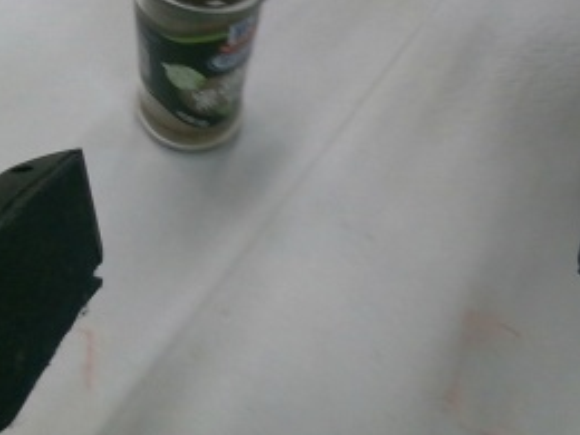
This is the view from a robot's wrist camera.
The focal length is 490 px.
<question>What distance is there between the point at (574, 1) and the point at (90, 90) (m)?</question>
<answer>~0.292m</answer>
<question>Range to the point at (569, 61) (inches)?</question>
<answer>~10.6in</answer>
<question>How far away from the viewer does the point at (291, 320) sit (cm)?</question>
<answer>~17.4cm</answer>
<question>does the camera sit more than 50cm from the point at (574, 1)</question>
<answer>nope</answer>
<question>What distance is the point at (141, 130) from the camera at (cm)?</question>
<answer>~19.2cm</answer>
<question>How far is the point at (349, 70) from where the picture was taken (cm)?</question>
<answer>~22.9cm</answer>
